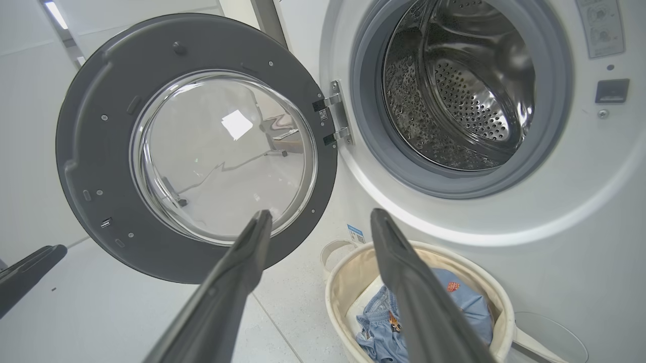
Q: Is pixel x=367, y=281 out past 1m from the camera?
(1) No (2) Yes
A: 1
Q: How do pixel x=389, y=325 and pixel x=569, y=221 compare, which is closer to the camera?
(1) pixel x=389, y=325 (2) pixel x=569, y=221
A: 2
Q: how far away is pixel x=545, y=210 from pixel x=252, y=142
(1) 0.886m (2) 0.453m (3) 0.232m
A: 2
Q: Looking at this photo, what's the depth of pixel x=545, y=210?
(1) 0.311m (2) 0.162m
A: 1
